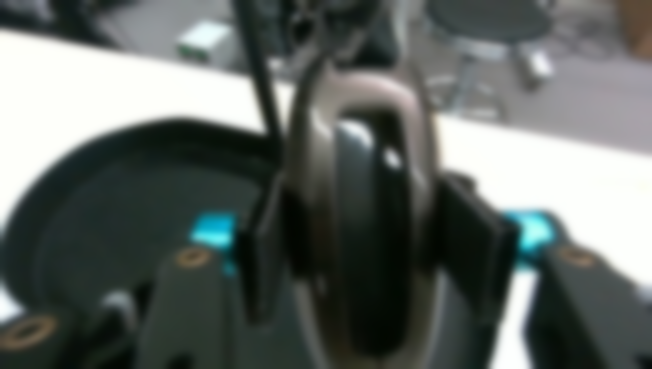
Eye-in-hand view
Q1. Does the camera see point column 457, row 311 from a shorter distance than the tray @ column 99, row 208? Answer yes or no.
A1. Yes.

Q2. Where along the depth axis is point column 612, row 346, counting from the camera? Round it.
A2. 0.05 m.

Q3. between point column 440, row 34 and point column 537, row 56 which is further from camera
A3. Point column 537, row 56.

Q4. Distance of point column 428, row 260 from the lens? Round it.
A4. 0.08 m.

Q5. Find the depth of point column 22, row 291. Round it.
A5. 0.20 m.

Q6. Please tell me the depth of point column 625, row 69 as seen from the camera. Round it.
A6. 1.47 m.

